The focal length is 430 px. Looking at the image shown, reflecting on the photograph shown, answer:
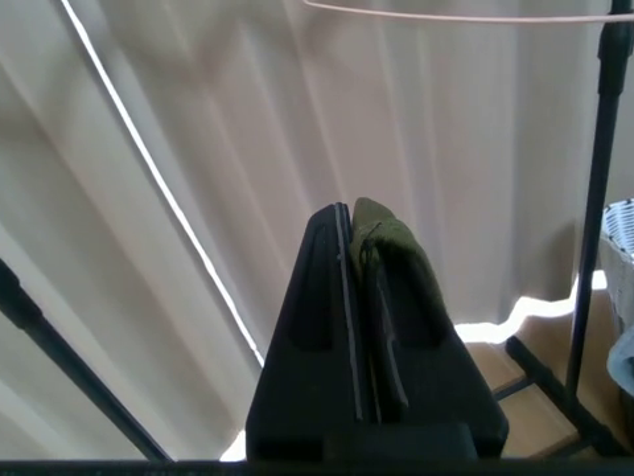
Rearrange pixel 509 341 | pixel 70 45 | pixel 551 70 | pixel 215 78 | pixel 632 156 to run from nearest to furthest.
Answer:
1. pixel 70 45
2. pixel 215 78
3. pixel 551 70
4. pixel 632 156
5. pixel 509 341

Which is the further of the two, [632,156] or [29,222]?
[632,156]

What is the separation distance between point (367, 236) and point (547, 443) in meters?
1.03

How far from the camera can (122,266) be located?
0.73m

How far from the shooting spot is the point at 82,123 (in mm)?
570

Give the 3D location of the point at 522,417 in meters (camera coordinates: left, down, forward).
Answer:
(-0.458, 0.400, 0.955)

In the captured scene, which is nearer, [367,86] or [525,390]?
[367,86]

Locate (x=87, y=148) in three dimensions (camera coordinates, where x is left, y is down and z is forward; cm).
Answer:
(32.1, -12.5, 59.5)

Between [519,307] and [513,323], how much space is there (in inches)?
1.76

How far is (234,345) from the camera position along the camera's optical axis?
85.4 cm

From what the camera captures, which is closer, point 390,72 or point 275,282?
point 390,72

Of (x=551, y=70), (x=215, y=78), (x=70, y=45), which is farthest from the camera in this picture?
(x=551, y=70)

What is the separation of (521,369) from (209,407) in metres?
0.74

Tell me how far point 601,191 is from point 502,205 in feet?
0.91

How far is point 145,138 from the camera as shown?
58.9 cm

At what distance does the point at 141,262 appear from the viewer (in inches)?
28.99

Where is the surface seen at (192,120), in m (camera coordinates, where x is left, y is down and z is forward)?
(0.181, -0.169, 0.615)

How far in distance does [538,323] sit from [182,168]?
96.2 centimetres

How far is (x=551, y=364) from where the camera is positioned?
3.347 feet

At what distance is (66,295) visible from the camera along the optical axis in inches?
26.54

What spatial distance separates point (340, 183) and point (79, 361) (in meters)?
0.47

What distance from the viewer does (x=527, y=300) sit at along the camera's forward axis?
1102 millimetres

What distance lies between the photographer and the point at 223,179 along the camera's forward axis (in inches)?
26.82
